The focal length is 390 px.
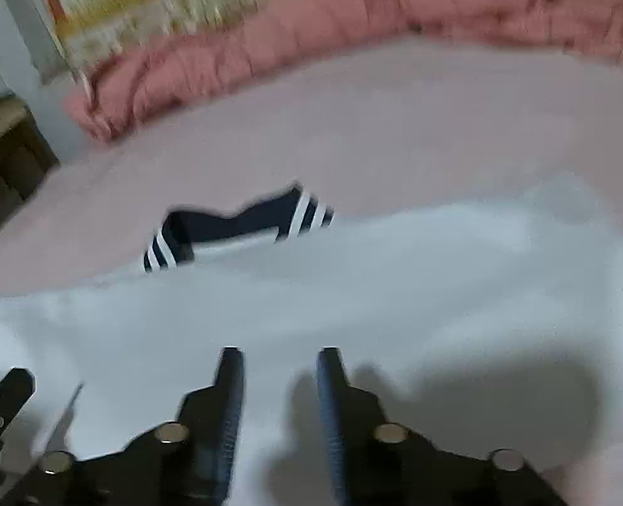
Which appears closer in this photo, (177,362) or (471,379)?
(471,379)

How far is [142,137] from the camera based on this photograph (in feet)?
2.700

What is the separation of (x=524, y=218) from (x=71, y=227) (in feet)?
2.055

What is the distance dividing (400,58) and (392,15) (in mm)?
212

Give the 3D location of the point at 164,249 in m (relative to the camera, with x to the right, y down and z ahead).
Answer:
(-0.131, -0.003, 0.332)

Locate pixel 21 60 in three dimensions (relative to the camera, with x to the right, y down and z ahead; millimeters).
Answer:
(-1169, -805, 1115)

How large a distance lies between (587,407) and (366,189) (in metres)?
0.274

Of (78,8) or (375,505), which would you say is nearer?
(375,505)

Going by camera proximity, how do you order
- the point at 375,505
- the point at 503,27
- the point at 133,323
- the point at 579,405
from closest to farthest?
the point at 375,505 → the point at 579,405 → the point at 133,323 → the point at 503,27

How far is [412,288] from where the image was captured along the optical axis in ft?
0.633

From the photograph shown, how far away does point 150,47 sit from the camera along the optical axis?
88.9cm

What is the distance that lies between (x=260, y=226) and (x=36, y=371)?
0.731 feet

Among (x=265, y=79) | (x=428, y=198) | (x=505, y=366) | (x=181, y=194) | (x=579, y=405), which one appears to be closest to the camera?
(x=579, y=405)

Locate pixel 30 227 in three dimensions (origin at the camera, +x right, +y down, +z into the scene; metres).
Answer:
(-0.580, -0.054, 0.652)

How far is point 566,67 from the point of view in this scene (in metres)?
0.438

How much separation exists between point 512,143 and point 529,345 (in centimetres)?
27.2

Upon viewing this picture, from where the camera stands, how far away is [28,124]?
4.079 ft

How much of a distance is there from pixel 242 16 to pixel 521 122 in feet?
3.115

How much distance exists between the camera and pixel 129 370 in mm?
212

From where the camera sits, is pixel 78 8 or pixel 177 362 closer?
pixel 177 362

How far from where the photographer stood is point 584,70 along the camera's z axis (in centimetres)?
41.8

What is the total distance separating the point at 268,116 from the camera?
61.6cm

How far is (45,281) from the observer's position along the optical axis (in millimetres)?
436
